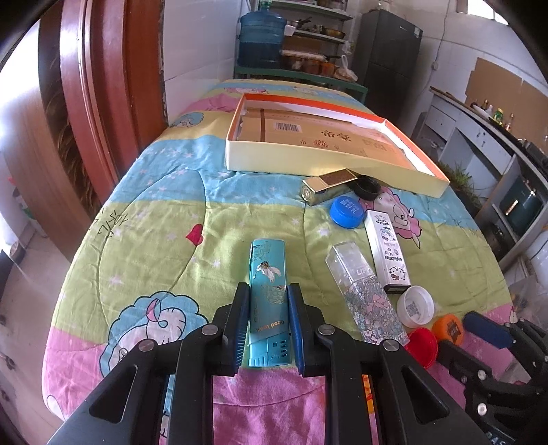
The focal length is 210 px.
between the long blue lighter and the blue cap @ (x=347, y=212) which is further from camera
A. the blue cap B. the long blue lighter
A
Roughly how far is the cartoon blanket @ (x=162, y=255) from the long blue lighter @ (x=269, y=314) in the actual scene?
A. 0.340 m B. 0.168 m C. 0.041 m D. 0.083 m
D
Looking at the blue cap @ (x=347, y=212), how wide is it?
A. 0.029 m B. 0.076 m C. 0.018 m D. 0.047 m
A
